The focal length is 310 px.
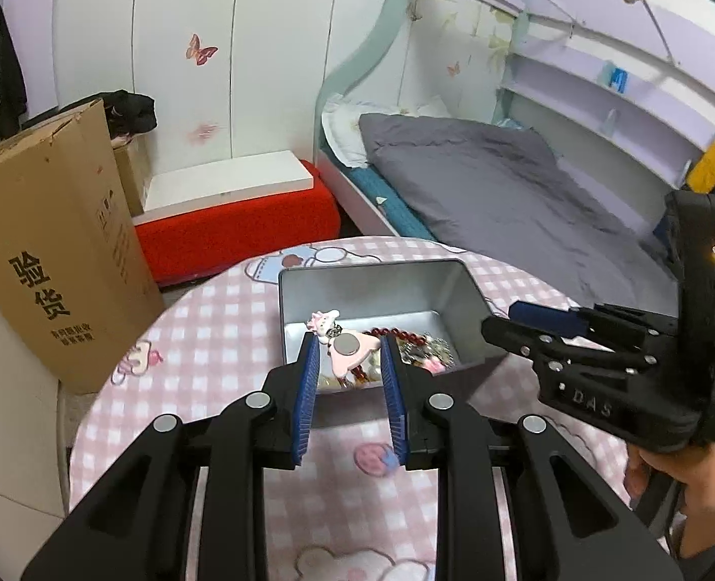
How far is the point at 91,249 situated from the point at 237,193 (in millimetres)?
581

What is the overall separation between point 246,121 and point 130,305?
2.824 feet

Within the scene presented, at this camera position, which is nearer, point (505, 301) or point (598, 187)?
point (505, 301)

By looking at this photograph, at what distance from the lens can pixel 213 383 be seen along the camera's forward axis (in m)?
0.21

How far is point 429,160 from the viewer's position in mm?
1003

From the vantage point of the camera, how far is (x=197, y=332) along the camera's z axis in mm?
237

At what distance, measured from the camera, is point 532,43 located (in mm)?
1123

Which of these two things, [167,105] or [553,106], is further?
[553,106]

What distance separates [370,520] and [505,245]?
2.447 ft

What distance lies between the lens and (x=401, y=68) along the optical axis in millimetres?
1157

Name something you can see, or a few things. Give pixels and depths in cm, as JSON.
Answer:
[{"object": "pink charm", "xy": [352, 350], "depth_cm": 12.8}, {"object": "grey metal tin", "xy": [454, 277], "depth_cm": 24.6}]

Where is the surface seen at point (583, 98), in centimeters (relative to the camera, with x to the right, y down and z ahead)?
(113.7, -91.1, 101.0)

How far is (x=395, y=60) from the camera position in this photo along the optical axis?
1.11 metres

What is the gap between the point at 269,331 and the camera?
0.818ft

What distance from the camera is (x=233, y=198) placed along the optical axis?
0.98 m

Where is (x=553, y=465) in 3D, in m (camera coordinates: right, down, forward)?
(0.044, 0.041, 0.052)

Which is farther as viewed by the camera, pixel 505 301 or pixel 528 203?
pixel 528 203

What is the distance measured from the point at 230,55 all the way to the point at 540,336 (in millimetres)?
1264
